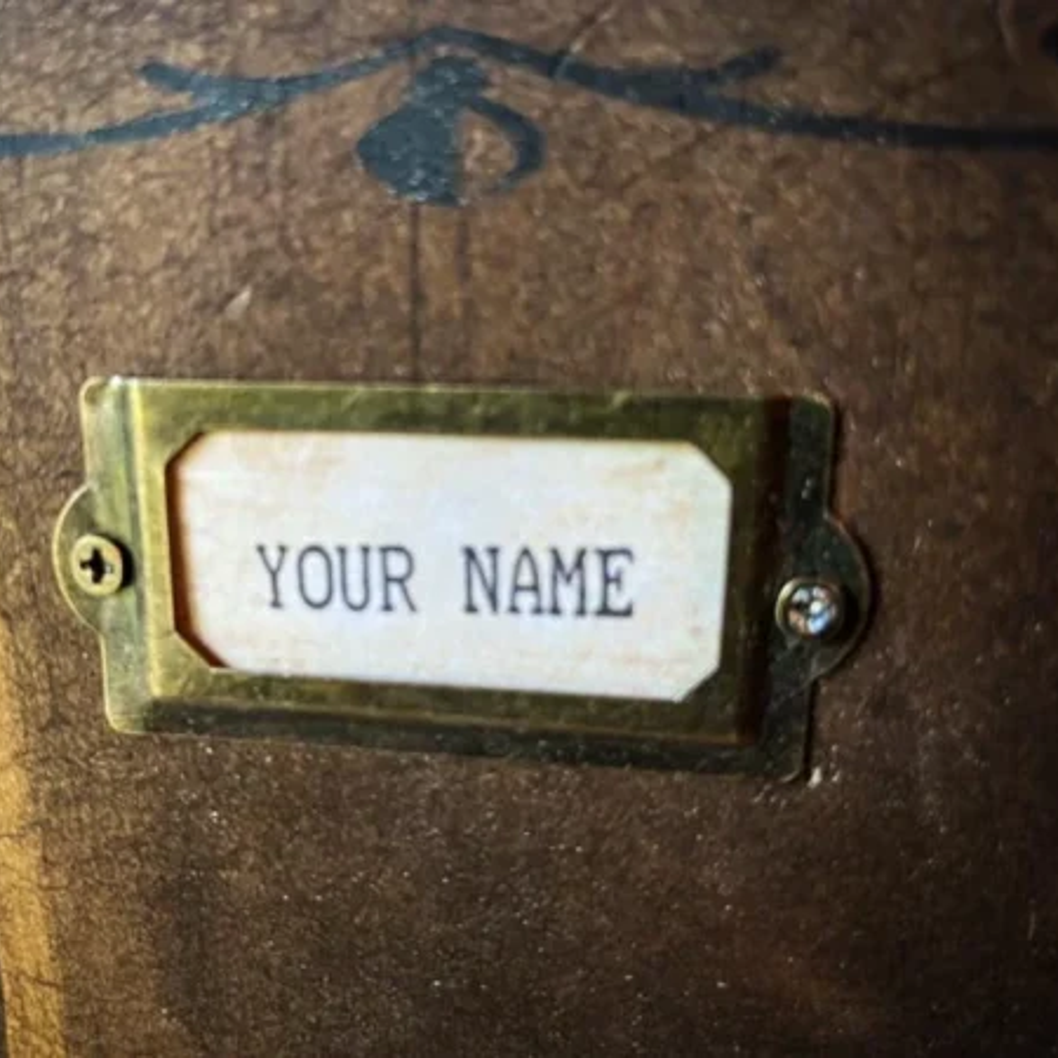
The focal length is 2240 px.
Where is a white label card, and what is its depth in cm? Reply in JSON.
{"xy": [454, 558], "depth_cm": 21.7}
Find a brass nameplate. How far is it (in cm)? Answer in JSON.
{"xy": [464, 570], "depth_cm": 21.7}
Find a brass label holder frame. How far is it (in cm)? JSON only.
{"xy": [697, 732], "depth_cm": 21.8}
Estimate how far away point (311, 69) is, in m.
0.207
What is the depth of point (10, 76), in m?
0.214
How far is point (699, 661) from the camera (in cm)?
21.6
